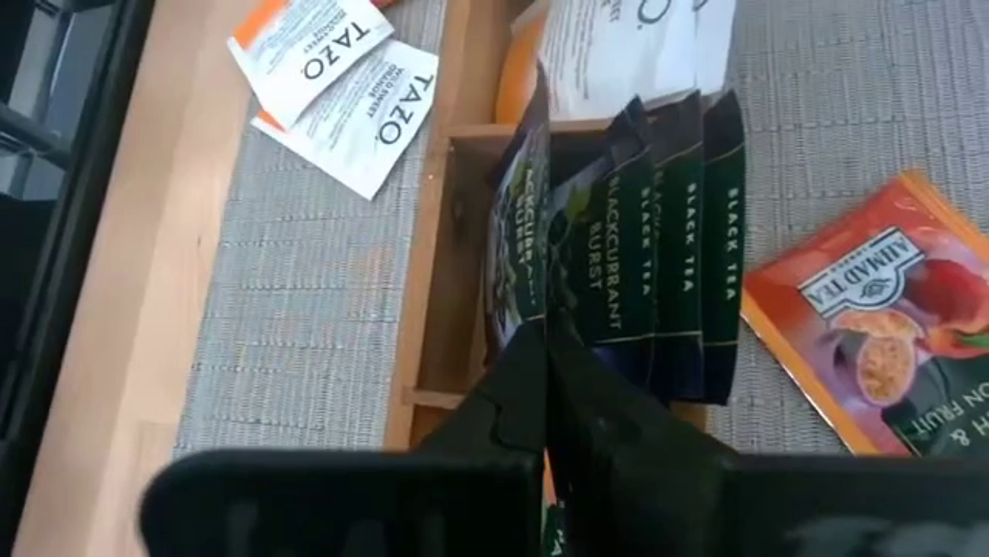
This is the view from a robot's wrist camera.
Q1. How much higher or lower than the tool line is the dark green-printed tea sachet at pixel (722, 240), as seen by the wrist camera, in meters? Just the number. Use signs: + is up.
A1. 0.027

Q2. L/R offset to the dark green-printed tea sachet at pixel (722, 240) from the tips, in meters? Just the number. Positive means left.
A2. -0.035

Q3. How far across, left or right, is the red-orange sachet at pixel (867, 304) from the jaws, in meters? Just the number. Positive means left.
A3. -0.099

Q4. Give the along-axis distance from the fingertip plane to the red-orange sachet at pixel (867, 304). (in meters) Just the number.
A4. 0.038

